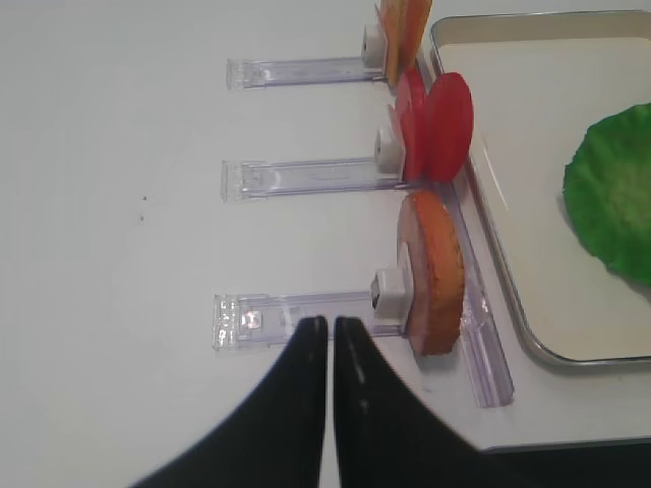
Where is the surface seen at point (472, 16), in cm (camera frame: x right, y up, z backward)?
(14.4, 20.1, -49.4)

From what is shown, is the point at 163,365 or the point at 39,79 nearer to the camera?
the point at 163,365

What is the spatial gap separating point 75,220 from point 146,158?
0.256 ft

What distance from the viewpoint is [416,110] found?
0.35m

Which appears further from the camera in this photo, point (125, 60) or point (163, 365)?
point (125, 60)

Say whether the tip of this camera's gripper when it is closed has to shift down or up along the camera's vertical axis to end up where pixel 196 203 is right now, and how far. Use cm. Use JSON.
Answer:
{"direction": "up", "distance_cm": 4.2}

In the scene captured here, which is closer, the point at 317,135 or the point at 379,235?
the point at 379,235

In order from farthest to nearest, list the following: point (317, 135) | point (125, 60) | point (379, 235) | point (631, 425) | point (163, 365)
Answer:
1. point (125, 60)
2. point (317, 135)
3. point (379, 235)
4. point (163, 365)
5. point (631, 425)

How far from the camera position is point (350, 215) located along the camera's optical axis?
0.39 meters

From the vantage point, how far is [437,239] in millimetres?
260

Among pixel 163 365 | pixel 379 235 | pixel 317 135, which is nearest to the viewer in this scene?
pixel 163 365

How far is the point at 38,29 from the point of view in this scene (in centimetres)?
54.9

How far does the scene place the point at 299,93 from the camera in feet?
1.57

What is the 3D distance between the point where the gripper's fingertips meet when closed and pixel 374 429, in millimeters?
49

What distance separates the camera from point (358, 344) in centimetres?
10.1

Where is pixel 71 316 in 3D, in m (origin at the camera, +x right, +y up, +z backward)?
(-0.179, -0.067, -0.352)

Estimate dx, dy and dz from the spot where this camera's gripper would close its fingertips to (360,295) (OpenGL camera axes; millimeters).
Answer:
(23, -24, -228)

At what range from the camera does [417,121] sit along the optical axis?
0.35 metres

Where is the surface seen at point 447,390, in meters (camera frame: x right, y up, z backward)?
(0.074, -0.104, -0.306)

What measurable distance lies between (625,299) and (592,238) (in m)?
0.04

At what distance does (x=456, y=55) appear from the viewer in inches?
19.32

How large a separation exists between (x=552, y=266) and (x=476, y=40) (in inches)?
10.21

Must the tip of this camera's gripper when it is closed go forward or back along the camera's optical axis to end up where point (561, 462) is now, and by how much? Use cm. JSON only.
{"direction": "forward", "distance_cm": 15.4}

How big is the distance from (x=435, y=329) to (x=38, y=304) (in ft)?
0.92

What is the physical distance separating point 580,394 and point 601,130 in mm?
186

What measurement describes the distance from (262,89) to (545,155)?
0.860 ft

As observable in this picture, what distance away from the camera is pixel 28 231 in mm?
399
